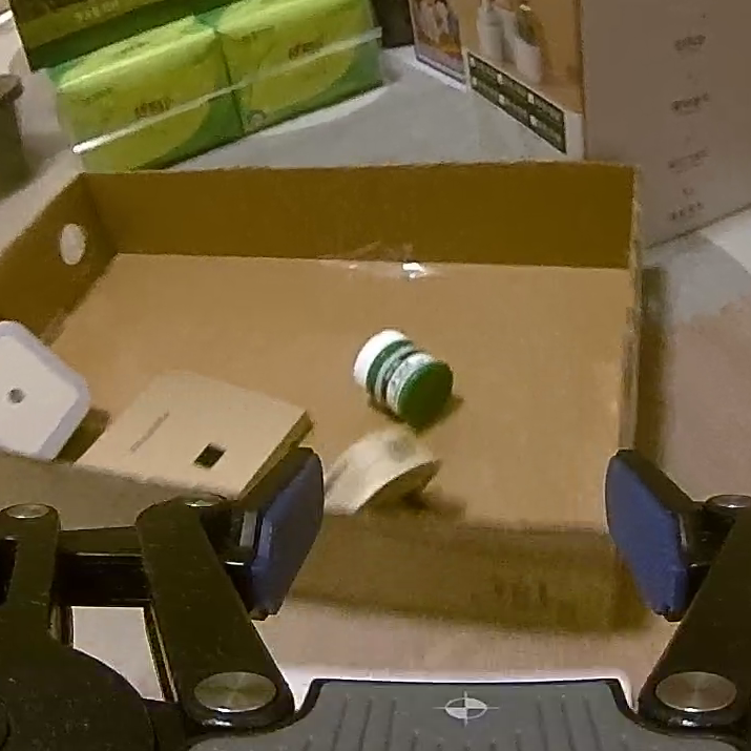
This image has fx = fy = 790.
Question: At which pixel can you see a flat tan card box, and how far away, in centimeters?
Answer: (197, 432), 34.1 centimeters

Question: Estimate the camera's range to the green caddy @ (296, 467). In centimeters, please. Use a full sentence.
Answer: This image doesn't seem to have a green caddy in it.

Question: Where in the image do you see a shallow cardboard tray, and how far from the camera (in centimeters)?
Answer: (362, 190), 41.5 centimeters

